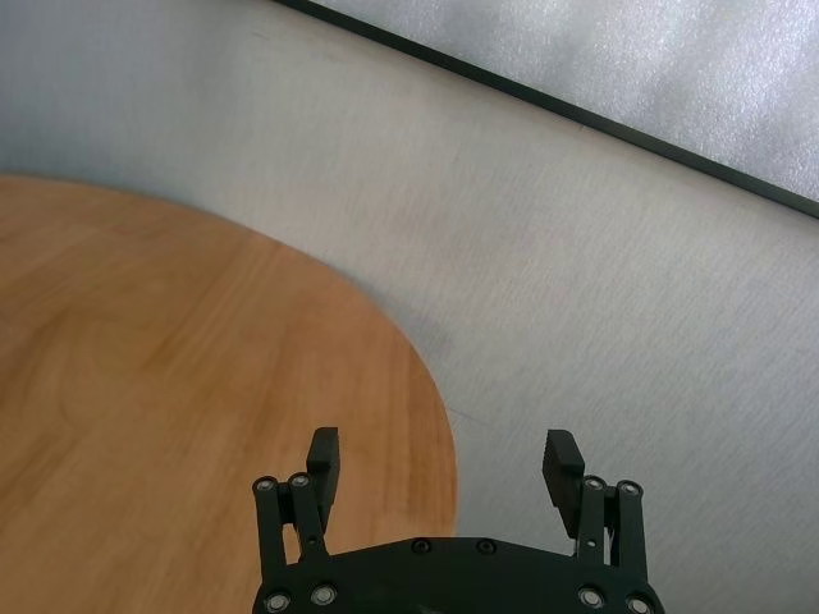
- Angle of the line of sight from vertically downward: 63°
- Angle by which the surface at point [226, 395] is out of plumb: 90°
